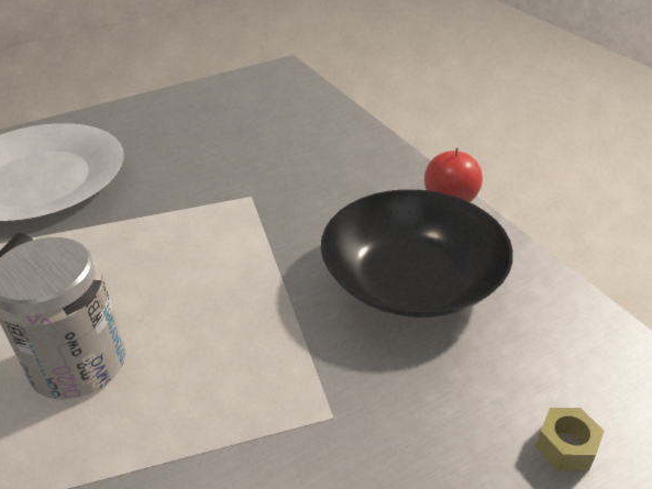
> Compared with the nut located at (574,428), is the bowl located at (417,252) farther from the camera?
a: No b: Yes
b: Yes
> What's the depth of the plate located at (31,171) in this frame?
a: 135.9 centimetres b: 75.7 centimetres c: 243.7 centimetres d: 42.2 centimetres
b: 75.7 centimetres
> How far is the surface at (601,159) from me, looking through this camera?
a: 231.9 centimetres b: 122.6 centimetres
a: 231.9 centimetres
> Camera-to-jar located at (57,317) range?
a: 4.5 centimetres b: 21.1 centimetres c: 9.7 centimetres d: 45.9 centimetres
d: 45.9 centimetres
